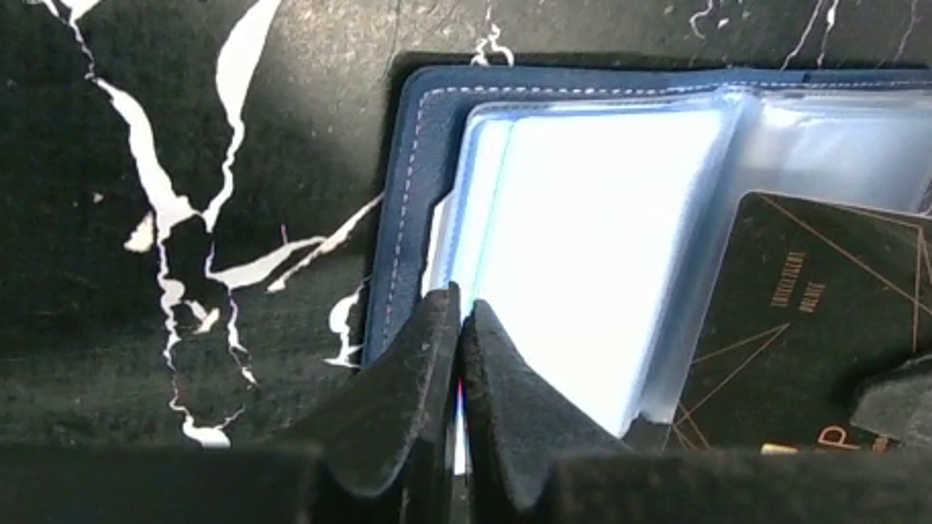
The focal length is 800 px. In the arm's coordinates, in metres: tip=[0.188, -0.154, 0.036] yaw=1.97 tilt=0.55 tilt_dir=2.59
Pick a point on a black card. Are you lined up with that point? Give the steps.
Black card: pixel (831, 292)
Going straight down, the gripper lands at: (421, 263)
Gap right in the image: about 0.086 m
Gap up in the image: about -0.015 m
Image right, in the arm's axes = (cos(yaw), sin(yaw)) = (cos(1.97), sin(1.97)) = (-0.389, 0.921)
Image up, in the arm's axes = (-sin(yaw), cos(yaw)) = (-0.921, -0.389)
Move = gap right * image right + gap up * image up = 0.086 * (-0.389, 0.921) + (-0.015) * (-0.921, -0.389) = (-0.020, 0.085) m
Target = tip + move = (0.188, -0.154) + (-0.020, 0.085) = (0.168, -0.069) m
Length of the move = sqrt((-0.020)^2 + 0.085^2) = 0.087 m
Lined up (within 0.02 m)? 0.087 >= 0.02, so no
